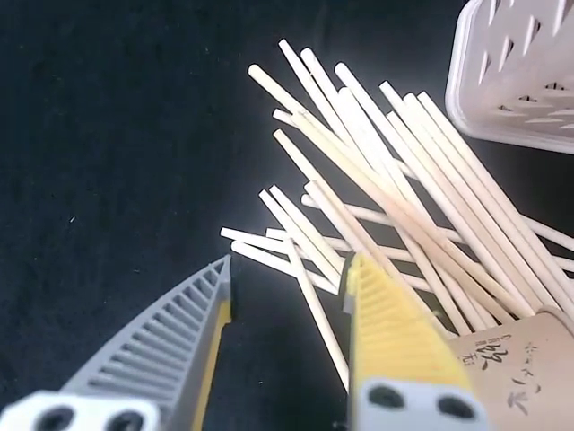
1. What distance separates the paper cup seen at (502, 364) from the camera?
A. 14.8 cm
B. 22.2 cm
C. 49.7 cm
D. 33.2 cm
A.
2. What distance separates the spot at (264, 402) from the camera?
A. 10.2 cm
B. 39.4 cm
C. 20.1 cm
C.
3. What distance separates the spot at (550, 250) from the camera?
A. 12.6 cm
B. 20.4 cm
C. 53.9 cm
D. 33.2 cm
B.
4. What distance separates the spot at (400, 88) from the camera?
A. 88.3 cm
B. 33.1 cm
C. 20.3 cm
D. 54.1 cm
C.
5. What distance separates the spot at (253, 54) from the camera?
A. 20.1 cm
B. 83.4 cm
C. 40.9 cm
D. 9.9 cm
A.
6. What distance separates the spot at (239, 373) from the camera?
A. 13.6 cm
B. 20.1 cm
B.
